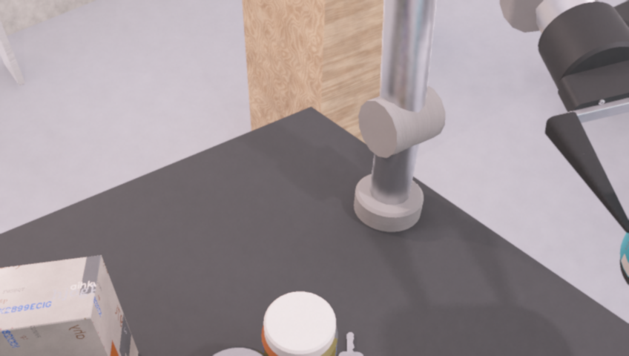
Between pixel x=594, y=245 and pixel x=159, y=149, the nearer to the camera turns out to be pixel x=594, y=245.
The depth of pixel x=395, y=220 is 65 cm.
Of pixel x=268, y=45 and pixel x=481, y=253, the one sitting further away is pixel x=268, y=45.
